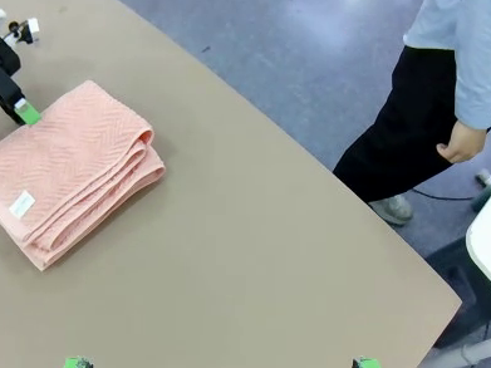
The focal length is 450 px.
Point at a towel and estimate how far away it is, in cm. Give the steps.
Position in the image: (62, 172)
Endpoints: (0, 223), (137, 115)
Apparent size = sqrt((137 - 0)**2 + (223 - 115)**2) = 174 px
Actual size ~ 25.5 cm
Distance = focal length * actual size / apparent size = 450 * 25.5 / 174 = 65.9 cm
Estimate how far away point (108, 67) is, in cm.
78.3
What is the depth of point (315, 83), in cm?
192.8
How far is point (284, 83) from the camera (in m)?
1.914
